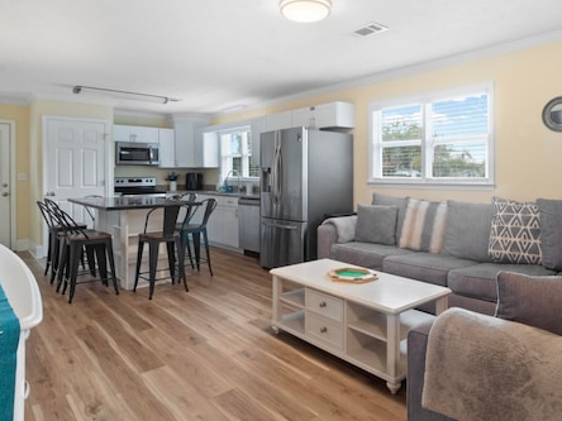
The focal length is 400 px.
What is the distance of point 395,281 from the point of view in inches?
108

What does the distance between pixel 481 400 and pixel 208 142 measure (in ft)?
23.4

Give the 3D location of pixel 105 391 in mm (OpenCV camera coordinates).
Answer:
(-966, 1009, 2456)

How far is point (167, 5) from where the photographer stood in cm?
294

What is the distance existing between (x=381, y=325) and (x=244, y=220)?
3836 millimetres

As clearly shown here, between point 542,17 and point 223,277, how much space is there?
160 inches

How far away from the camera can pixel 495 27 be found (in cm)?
307

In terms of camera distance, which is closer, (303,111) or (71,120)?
(303,111)

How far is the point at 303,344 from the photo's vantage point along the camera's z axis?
9.75 ft

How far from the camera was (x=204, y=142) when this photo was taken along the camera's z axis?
778 centimetres

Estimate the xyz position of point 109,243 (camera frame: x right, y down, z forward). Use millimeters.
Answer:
(-1709, 323, 4354)

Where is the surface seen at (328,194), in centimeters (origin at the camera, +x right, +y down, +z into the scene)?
(59, -21, 491)

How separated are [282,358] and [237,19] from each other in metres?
2.53

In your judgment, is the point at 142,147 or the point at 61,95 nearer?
the point at 61,95

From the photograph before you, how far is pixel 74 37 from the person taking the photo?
3.70m

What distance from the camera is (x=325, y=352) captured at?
282 cm

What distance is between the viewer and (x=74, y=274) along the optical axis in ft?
13.5

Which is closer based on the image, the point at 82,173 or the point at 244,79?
the point at 244,79

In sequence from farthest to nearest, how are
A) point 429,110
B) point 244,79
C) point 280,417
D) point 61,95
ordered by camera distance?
1. point 61,95
2. point 244,79
3. point 429,110
4. point 280,417

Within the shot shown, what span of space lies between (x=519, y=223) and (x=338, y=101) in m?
2.75

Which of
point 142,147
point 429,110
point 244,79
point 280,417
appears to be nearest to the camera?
point 280,417

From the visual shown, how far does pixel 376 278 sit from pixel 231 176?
16.3ft

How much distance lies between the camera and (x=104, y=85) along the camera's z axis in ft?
18.4
